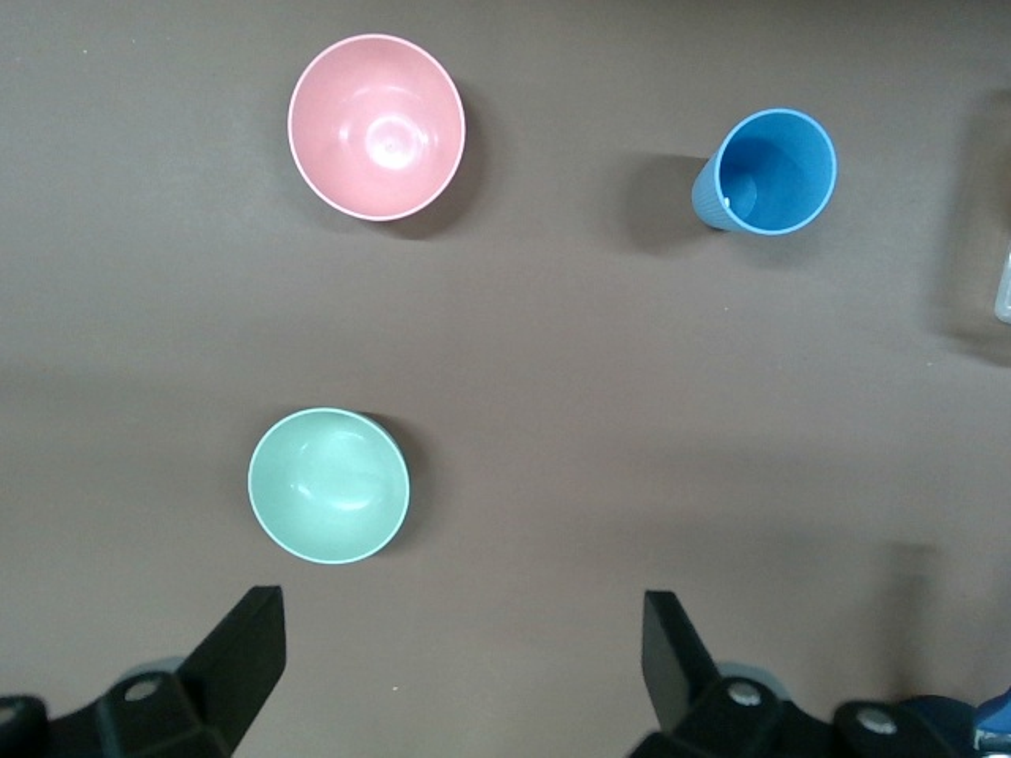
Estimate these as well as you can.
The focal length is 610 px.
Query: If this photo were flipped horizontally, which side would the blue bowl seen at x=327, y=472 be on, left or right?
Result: right
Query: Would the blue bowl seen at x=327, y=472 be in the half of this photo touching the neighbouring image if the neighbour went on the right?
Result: no
